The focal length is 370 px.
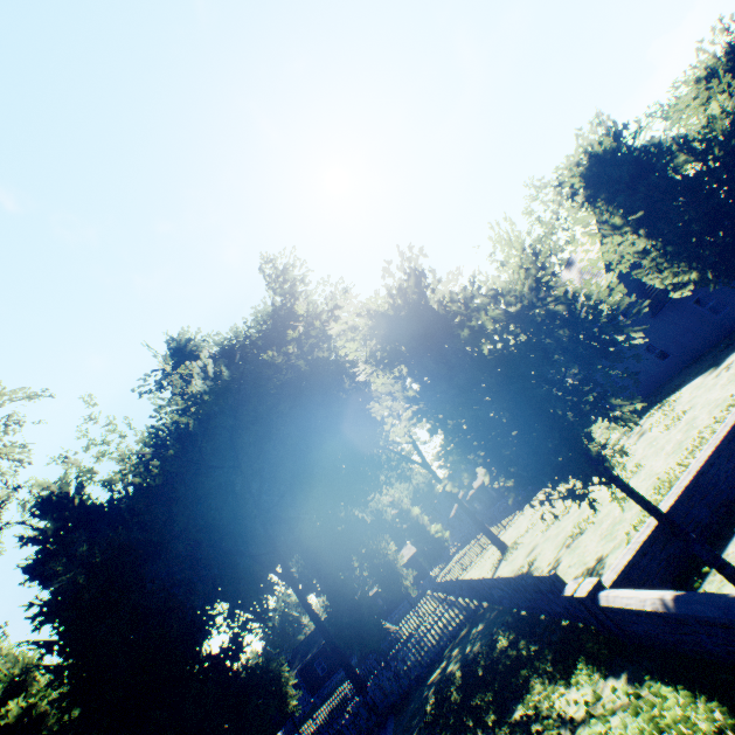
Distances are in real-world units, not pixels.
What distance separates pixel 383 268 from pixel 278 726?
2467 inches

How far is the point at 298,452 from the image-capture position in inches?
1048

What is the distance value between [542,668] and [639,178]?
1106 cm

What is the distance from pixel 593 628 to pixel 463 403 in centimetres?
557

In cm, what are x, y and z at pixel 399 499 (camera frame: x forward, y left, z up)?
(6486, -547, -2289)

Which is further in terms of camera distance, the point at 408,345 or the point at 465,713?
the point at 465,713

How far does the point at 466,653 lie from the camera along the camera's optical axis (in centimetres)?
1354

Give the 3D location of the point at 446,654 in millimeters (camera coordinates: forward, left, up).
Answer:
(15631, -3323, -12019)

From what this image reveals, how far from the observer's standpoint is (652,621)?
537cm

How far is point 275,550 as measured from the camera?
2048 cm

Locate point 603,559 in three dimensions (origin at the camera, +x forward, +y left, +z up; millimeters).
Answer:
(10293, -6495, -5270)

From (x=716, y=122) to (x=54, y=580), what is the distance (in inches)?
1134

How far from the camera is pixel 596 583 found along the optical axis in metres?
6.74

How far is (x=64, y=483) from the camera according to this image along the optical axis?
94.5 ft

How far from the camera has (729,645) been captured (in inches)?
168

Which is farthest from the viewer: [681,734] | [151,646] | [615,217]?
[151,646]

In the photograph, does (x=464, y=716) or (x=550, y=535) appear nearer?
(x=464, y=716)

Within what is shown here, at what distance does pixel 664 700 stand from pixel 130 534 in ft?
63.9

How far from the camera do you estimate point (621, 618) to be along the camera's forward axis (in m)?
6.18

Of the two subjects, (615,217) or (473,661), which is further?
(473,661)

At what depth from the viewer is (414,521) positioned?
61793 millimetres

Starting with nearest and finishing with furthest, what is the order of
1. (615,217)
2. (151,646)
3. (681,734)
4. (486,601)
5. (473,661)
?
(681,734) → (615,217) → (473,661) → (486,601) → (151,646)

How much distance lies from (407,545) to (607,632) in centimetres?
5270
